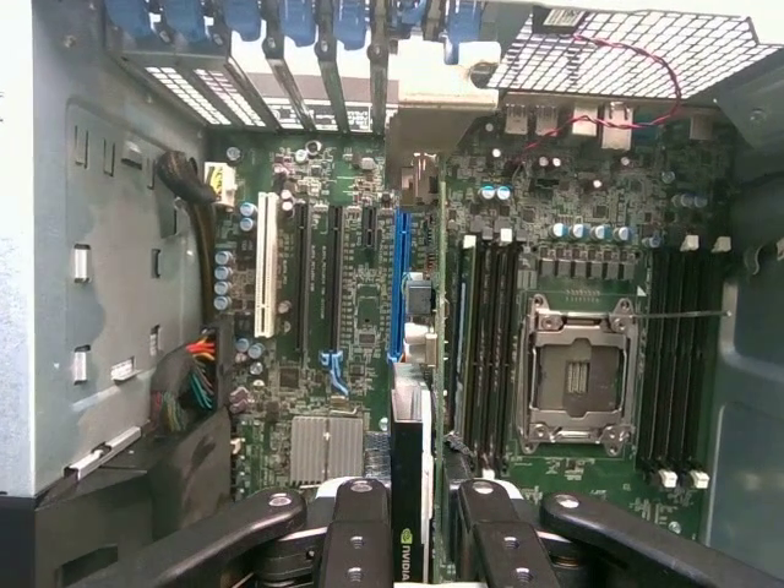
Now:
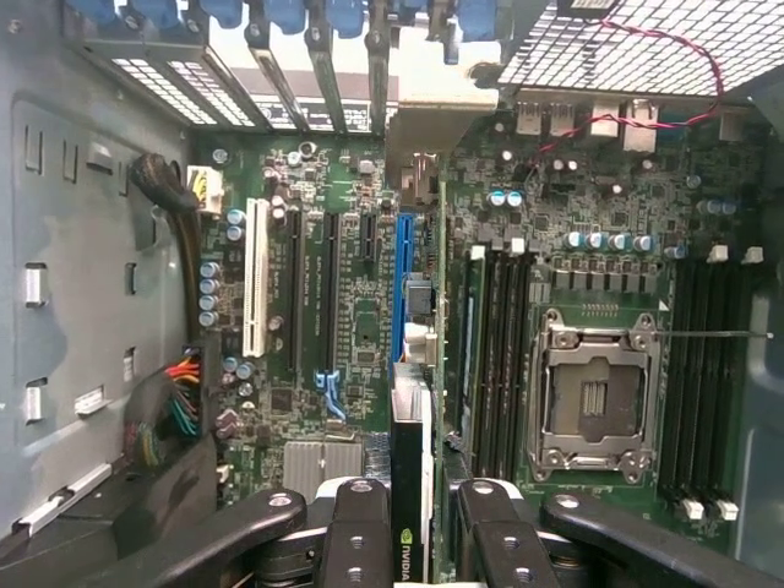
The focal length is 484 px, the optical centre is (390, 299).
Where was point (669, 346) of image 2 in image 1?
[646, 328]
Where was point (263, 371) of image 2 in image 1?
[273, 351]
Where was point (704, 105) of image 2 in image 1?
[670, 108]
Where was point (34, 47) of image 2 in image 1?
[83, 58]
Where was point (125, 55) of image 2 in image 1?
[157, 64]
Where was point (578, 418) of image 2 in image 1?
[563, 395]
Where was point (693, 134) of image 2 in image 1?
[668, 133]
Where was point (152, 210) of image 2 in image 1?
[174, 201]
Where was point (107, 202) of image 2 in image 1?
[137, 194]
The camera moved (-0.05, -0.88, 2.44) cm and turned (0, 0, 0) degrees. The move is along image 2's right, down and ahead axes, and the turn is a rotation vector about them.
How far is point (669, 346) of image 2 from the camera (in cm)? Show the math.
In image 1: (646, 328)
Lens distortion: small
With the camera's turn undone = (646, 328) rotated by (0, 0, 0) degrees = (646, 328)
Disparity in x = 646 - 669 = -23 px
Pixels from centre = 646 - 390 = 256 px
Depth = (focal length * move right - pixels from centre * move ahead) / disparity = (484 * (-0.05) - 256 * 2.44) / (-23) = (-24.2 - 624.64) / (-23) = -648.84 / (-23) = 28.2 cm
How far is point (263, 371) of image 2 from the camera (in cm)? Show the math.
In image 1: (273, 351)
Lens distortion: small
With the camera's turn undone = (273, 351) rotated by (0, 0, 0) degrees = (273, 351)
Disparity in y = 351 - 371 = -20 px
Pixels from centre = 351 - 299 = 52 px
Depth = (focal length * move down - pixels from centre * move ahead) / disparity = (484 * (-0.88) - 52 * 2.44) / (-20) = (-425.92 - 126.88) / (-20) = -552.8 / (-20) = 27.6 cm
